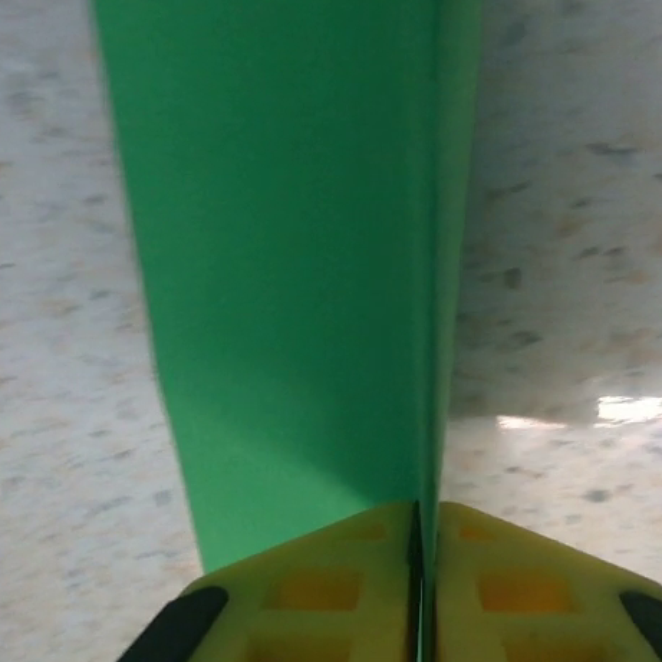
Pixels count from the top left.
> Can you tell me the distance from the gripper's fingers to the green paper at (x=292, y=115)? Tell me briefly.
It measures 75 millimeters.
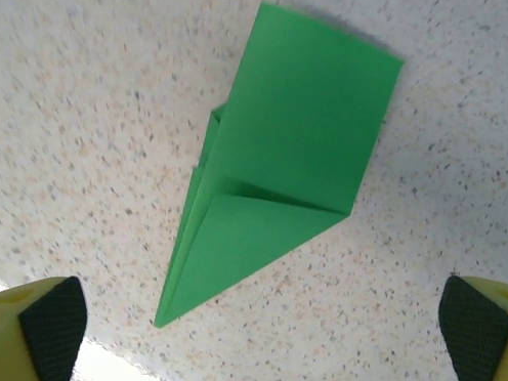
> Can you tell me the distance from the gripper's fingers to the green paper at (x=288, y=146)? Tell me briefly.
It measures 148 millimeters.
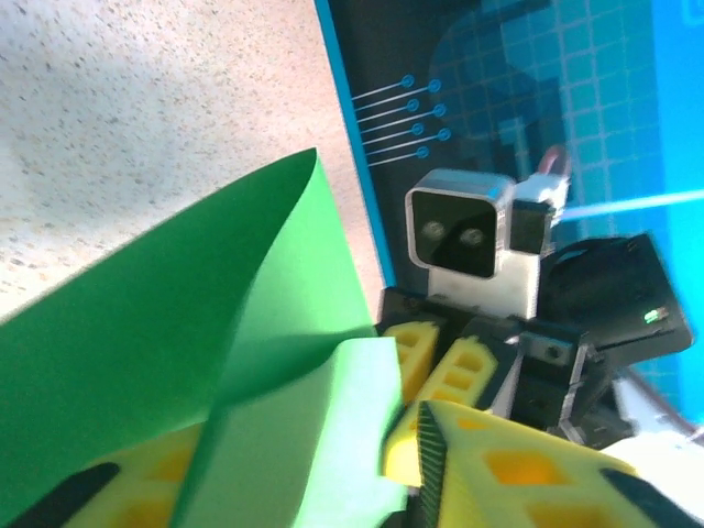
> Can you tell me the distance from the gripper's fingers to the green paper at (x=279, y=437)? Tell me briefly.
It measures 20 millimeters.
